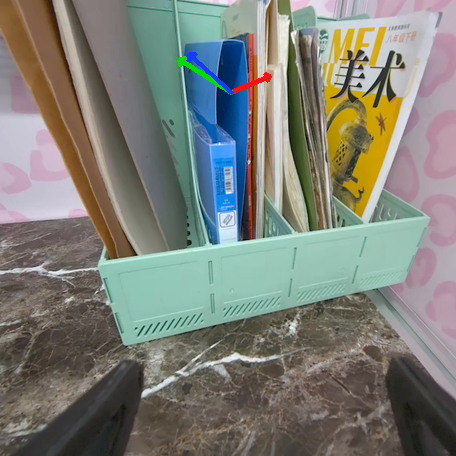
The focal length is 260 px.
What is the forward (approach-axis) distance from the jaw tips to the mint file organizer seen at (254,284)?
136 mm forward.
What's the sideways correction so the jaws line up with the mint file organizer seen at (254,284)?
My estimate is 8 mm left.
